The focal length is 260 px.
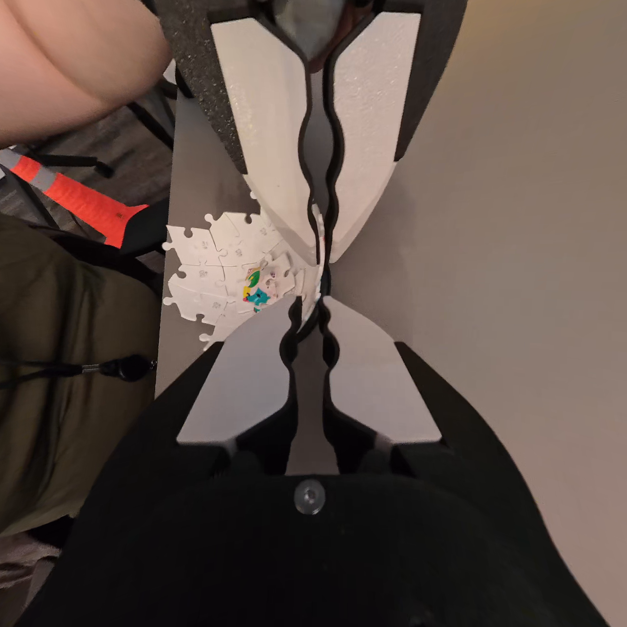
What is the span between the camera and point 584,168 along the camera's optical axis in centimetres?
13.6

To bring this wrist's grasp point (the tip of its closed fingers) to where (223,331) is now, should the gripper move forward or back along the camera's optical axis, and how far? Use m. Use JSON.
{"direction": "forward", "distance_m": 0.033}

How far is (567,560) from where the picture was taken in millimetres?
101

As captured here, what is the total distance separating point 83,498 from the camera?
0.31 meters

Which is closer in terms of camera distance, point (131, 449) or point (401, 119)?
point (131, 449)

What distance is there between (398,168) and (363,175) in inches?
3.62

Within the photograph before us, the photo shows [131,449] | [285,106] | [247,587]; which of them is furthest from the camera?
[285,106]

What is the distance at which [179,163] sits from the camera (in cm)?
29.1

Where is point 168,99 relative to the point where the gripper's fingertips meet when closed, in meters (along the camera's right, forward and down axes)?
(-0.881, 1.457, -1.294)

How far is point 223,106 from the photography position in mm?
89

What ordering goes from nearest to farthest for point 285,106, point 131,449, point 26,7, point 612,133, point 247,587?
1. point 247,587
2. point 131,449
3. point 285,106
4. point 612,133
5. point 26,7

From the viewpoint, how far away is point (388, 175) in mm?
110

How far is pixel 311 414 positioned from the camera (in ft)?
0.51

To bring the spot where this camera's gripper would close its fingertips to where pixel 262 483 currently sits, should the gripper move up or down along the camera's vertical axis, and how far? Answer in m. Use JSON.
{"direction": "down", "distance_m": 0.041}

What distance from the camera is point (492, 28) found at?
7.13 inches

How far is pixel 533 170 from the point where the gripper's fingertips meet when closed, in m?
0.14

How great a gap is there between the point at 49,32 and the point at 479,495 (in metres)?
0.38

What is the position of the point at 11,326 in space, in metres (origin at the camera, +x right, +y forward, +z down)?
(-0.282, 0.246, 0.012)

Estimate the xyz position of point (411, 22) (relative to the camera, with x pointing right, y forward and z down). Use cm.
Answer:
(3.0, 8.1, -8.9)

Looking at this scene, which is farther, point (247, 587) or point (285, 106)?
point (285, 106)

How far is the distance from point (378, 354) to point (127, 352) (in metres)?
0.35

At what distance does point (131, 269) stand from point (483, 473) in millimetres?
677

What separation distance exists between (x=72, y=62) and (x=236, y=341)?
1.006 ft

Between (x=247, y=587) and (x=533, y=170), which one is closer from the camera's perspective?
(x=247, y=587)

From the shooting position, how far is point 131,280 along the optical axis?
1.284 feet

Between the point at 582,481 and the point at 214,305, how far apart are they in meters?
0.21

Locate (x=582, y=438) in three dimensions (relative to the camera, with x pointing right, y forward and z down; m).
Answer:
(0.111, 0.109, 0.052)
